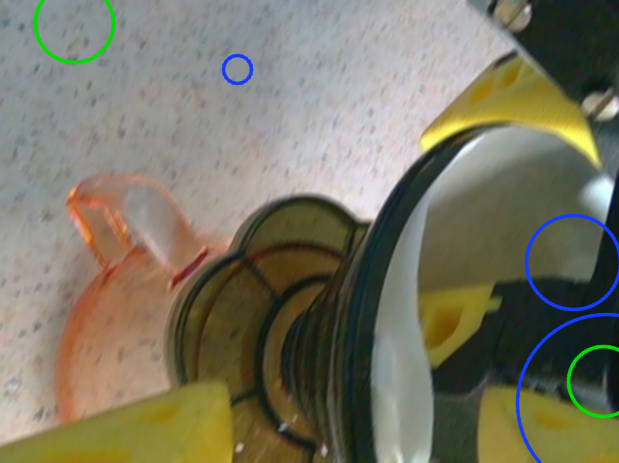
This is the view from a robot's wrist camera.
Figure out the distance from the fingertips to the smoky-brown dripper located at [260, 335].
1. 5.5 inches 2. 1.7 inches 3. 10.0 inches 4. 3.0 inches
4.
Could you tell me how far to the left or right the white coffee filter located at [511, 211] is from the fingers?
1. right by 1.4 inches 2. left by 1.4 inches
1.
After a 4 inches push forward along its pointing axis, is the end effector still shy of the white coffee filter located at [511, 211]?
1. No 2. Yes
1.
